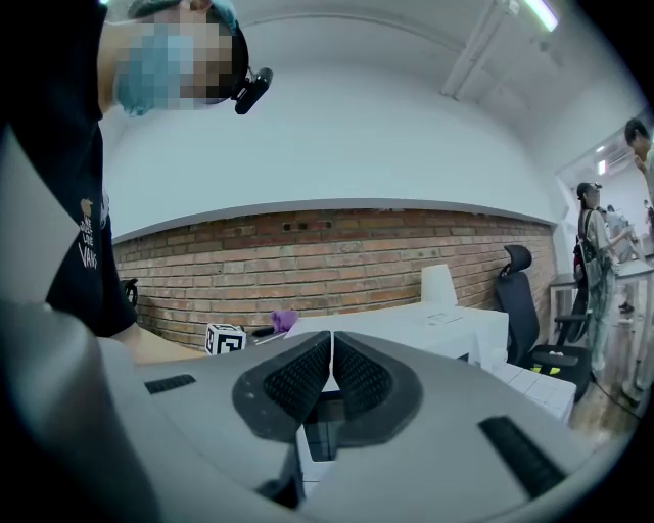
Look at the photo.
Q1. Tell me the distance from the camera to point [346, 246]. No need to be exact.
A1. About 701 mm.

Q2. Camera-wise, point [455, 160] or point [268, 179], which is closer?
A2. Point [268, 179].

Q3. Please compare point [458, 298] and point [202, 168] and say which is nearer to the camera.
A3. Point [202, 168].

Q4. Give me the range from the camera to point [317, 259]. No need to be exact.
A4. About 682 mm.

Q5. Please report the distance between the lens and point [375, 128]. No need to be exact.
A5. About 674 mm.

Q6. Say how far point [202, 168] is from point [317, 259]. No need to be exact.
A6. About 748 mm.

